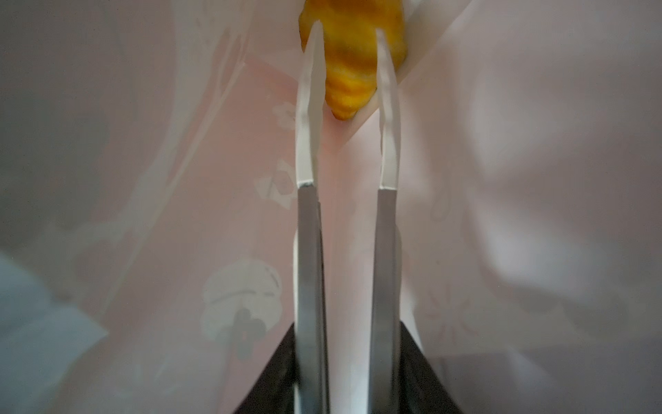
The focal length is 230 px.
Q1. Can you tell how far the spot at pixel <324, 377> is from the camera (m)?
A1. 0.07 metres

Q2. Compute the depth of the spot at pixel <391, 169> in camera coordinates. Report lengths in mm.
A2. 95 millimetres

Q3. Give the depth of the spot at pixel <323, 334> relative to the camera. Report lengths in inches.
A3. 3 inches

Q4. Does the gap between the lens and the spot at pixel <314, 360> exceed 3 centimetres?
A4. yes

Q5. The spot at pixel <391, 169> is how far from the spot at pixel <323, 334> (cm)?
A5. 6 centimetres

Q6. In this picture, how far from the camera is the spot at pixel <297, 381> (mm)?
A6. 72 millimetres

